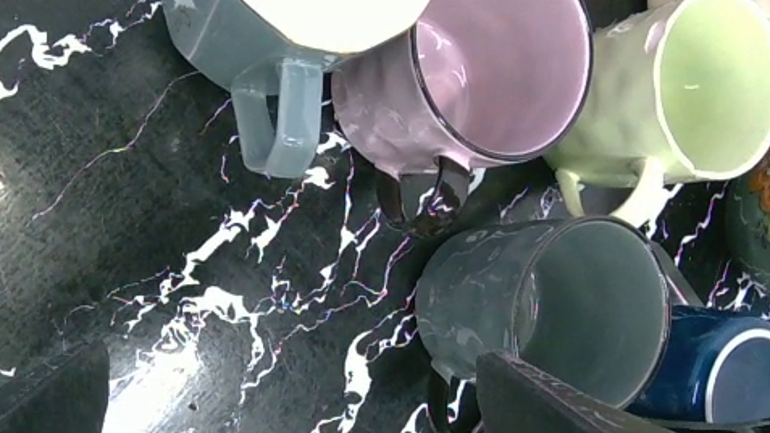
To line up with the gripper, the grey-green mug at <544, 299> should be shifted sideways, as seen in the image, to the left.
The vertical direction in the picture that takes the blue mug at <722, 367> to the grey-green mug at <544, 299> is up.
Toward the grey-green mug at <544, 299>, the pale green mug at <690, 89> must move in the image in this vertical direction: down.
Increasing the gripper's distance from the pale green mug at <690, 89> requires a lateral move to the left.
Horizontal move in the image needed to bring the blue mug at <722, 367> to the grey-green mug at <544, 299>: left.
Toward the blue mug at <722, 367>, the mauve mug at <496, 57> must move in the image in this vertical direction: down.
